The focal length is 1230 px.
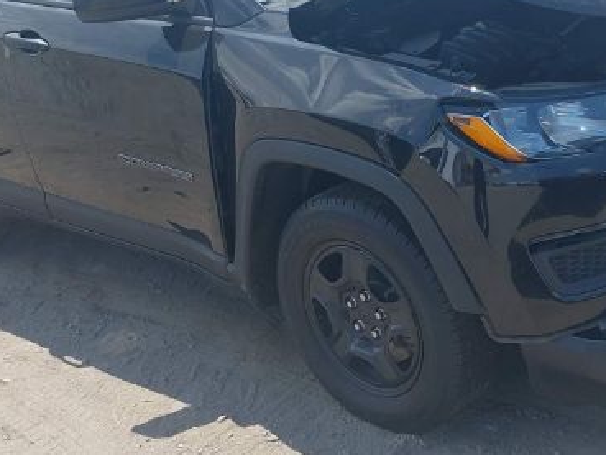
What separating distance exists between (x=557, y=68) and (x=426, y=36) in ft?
1.31

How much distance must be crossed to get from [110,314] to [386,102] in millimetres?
2220

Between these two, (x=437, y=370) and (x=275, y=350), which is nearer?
(x=437, y=370)

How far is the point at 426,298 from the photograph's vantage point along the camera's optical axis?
3.57 metres

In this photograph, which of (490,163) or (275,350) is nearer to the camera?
(490,163)

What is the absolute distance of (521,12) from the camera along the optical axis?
11.5 feet

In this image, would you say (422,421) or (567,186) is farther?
(422,421)

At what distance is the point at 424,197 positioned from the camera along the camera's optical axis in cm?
342

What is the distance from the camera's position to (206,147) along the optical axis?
4.13 m

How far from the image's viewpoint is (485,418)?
3.99 metres

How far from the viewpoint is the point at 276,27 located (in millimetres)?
3848

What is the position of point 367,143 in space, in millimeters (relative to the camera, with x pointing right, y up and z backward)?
(184, 241, -3519)

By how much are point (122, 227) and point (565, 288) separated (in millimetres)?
1978

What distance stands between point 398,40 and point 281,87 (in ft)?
1.35

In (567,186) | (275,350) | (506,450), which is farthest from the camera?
(275,350)

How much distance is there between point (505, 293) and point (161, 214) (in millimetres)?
1551

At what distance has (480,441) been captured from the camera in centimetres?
387

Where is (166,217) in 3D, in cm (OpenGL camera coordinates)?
(-49, 4, -445)

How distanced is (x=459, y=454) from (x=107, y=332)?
6.07 feet

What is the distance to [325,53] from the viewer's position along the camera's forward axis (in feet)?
12.1

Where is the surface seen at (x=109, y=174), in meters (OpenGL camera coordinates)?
(-0.72, 0.20, -4.61)

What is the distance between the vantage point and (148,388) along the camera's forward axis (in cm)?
462

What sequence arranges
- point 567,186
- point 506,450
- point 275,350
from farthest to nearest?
point 275,350, point 506,450, point 567,186
